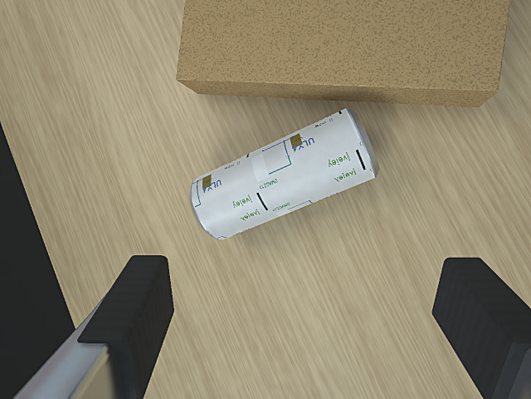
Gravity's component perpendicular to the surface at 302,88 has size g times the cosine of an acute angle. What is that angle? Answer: 90°
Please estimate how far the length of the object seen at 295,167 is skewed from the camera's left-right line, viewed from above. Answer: 22°
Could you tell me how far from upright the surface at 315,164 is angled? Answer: 79°
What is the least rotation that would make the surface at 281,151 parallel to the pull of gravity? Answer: 60°
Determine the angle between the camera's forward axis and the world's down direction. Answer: 16°
